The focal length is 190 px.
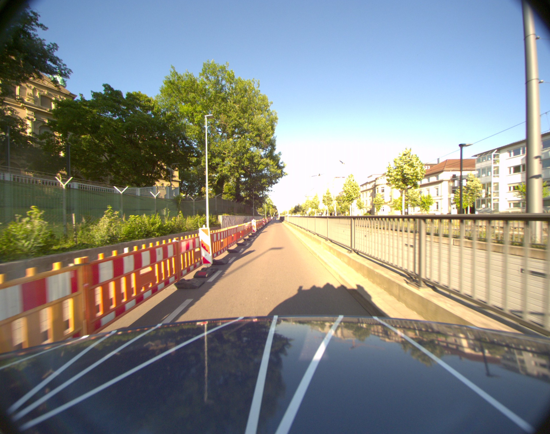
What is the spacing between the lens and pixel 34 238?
434cm

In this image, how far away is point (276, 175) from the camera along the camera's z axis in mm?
30912

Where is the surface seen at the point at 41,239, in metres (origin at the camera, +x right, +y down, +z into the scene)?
(-5.45, 0.46, 4.49)

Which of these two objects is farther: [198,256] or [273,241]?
[273,241]

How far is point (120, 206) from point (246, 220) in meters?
21.8

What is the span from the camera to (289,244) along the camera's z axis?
11.1 metres

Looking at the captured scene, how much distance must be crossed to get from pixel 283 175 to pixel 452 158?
168ft

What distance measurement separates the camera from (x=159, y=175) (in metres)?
33.2

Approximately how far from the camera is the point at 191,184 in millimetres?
71995

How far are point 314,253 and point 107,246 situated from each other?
712cm

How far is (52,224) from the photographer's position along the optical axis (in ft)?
22.4

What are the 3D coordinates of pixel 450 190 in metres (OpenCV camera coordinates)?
(43.10, -7.16, 47.69)

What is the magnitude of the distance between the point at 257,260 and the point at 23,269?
225 inches

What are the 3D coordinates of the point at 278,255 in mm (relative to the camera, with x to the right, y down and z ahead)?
(114, 1541, 8269)

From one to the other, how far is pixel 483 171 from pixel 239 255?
53.7 meters

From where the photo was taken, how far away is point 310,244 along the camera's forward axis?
389 inches

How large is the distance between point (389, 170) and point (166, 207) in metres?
15.1

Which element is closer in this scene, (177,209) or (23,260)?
(23,260)

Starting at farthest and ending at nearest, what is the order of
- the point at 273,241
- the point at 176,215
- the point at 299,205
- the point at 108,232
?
the point at 299,205, the point at 176,215, the point at 273,241, the point at 108,232

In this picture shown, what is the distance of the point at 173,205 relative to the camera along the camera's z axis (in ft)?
45.5

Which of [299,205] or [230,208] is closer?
[230,208]

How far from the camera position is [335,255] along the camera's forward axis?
19.6ft

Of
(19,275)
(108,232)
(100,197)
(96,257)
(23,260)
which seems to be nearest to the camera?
(19,275)
